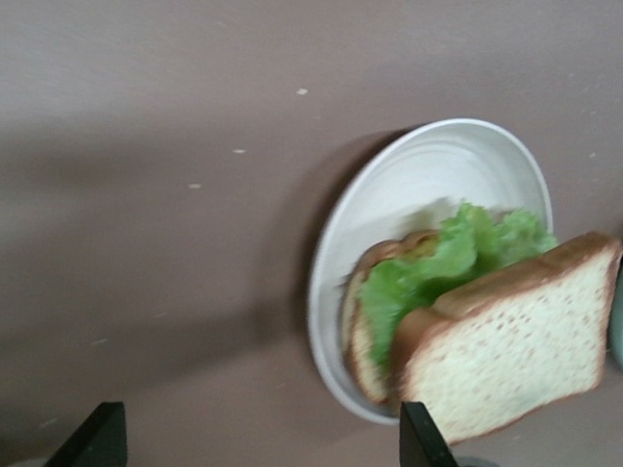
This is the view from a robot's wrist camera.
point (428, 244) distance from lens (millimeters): 279
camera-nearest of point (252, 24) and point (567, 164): point (252, 24)
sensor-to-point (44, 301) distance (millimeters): 209
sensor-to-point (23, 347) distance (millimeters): 208
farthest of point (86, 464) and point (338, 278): point (338, 278)
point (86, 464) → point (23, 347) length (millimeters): 116
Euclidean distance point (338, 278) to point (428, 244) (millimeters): 57
